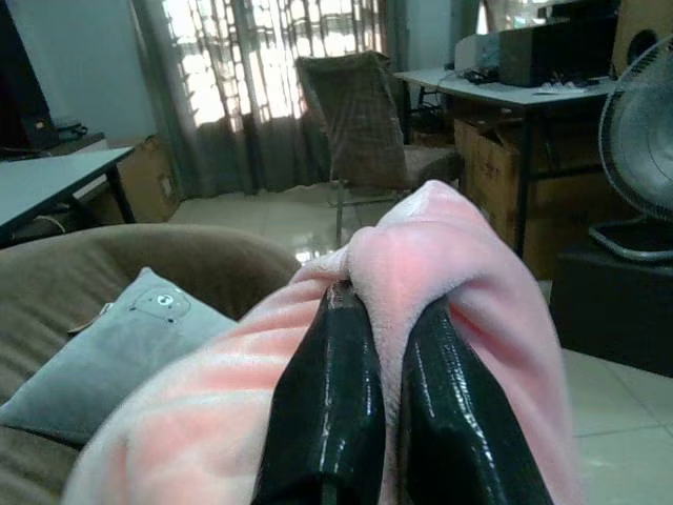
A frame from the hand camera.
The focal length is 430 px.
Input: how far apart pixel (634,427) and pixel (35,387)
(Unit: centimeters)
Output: About 115.8 cm
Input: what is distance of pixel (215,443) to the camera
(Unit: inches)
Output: About 3.3 in
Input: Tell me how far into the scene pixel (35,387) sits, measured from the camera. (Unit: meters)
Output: About 0.456 m
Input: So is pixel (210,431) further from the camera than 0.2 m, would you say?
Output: No
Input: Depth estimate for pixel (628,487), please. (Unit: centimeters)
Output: About 87.0 cm
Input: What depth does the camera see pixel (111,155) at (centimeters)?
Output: About 114.1 cm
